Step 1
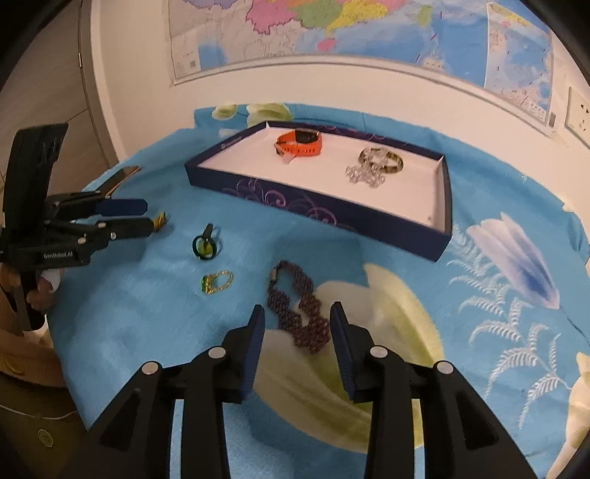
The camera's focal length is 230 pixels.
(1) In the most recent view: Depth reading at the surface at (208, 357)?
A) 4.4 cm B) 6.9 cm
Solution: B
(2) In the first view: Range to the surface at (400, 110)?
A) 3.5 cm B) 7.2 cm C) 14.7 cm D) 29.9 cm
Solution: D
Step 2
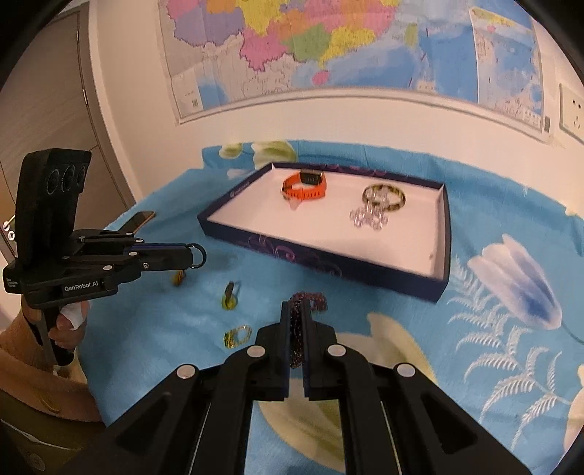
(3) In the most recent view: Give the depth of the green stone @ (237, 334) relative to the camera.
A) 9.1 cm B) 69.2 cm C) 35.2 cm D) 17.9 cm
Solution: D
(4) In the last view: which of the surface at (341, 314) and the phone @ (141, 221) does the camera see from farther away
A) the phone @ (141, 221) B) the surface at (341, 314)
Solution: A
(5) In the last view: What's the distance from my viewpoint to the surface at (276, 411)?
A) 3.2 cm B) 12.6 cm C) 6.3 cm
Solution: B
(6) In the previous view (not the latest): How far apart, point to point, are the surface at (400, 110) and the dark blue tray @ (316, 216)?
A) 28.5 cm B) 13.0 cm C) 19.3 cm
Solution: A
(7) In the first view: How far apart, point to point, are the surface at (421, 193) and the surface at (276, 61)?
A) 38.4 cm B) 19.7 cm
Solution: A
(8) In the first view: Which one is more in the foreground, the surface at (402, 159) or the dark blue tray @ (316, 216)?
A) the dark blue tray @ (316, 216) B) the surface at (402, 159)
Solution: A
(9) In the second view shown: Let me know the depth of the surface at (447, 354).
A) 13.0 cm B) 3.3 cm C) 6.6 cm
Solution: A
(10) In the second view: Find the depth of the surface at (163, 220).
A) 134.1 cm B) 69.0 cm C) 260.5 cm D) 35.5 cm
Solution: D
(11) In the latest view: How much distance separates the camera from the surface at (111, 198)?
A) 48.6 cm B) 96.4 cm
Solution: B
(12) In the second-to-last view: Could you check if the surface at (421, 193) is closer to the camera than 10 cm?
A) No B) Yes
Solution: A
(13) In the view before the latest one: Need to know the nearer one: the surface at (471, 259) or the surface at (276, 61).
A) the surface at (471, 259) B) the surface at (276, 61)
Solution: A
